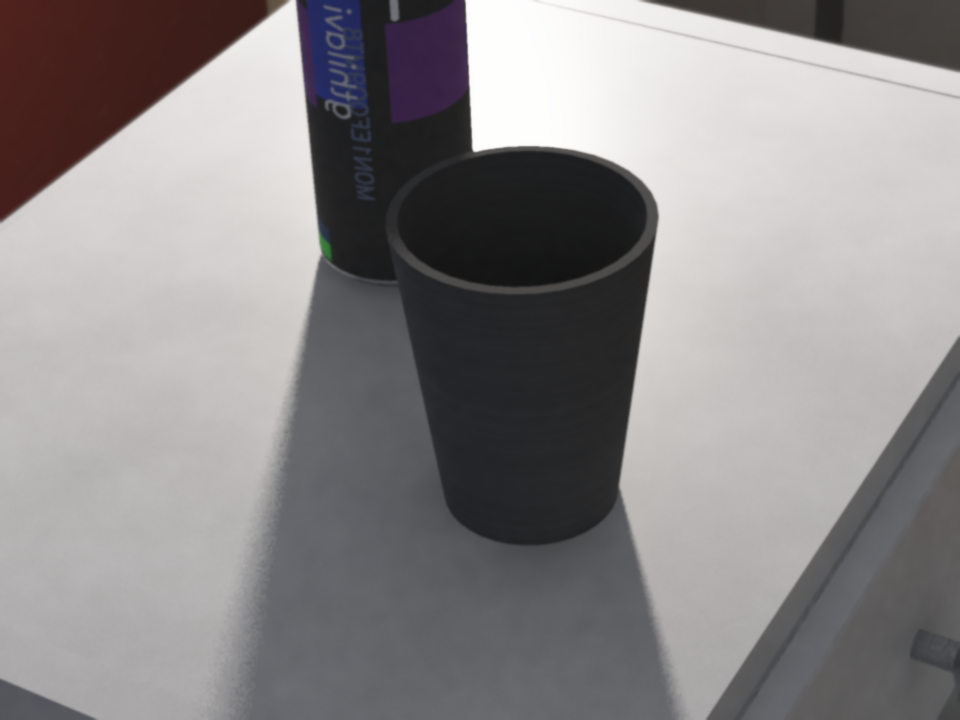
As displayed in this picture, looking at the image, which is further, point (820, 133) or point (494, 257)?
point (820, 133)

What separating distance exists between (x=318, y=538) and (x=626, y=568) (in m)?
0.09

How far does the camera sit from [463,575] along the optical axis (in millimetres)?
618

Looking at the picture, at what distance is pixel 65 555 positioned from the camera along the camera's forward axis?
0.63m

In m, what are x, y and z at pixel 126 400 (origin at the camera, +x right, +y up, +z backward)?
(-0.109, -0.012, -0.688)

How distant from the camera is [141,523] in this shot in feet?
2.10

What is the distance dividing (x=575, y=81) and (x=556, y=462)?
266 mm

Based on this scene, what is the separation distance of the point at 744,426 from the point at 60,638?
0.21m

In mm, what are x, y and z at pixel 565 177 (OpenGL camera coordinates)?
(24, 51, -619)

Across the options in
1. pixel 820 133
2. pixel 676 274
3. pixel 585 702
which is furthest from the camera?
pixel 820 133

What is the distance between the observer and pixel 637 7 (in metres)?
0.88

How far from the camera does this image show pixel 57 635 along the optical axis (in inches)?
23.81

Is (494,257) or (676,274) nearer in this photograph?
(494,257)

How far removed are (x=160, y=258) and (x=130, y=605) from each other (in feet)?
0.56

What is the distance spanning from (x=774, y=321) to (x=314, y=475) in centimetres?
15.8

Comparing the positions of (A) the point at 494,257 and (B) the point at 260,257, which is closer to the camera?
(A) the point at 494,257

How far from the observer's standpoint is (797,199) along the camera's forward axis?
0.77 metres

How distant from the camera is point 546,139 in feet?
2.63

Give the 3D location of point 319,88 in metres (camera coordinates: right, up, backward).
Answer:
(-0.050, 0.084, -0.693)

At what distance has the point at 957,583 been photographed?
739mm

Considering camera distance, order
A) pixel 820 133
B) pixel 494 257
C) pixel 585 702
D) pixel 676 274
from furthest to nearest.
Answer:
pixel 820 133
pixel 676 274
pixel 494 257
pixel 585 702

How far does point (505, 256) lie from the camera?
2.078 feet

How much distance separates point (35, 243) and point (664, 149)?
0.22 m
